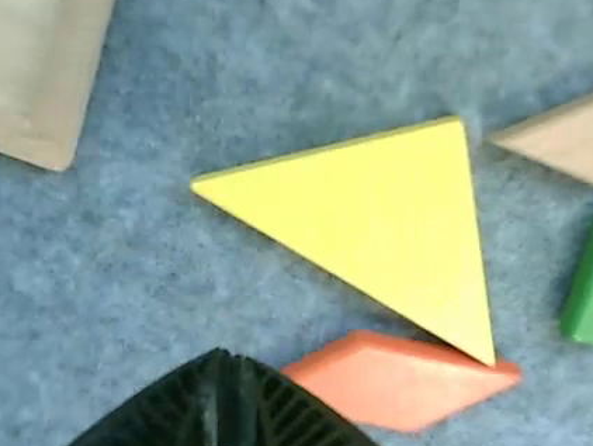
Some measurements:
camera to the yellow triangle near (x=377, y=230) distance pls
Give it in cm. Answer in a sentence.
I'd say 16.1cm.

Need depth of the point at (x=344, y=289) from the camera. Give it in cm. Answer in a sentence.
It's 17.5cm away.

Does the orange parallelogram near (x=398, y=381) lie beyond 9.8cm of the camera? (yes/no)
yes

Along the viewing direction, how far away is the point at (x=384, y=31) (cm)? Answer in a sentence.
That's 15.5cm.

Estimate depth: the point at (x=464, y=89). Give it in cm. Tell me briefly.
Approximately 15.9cm.

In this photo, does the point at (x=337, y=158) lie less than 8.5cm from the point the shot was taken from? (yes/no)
no

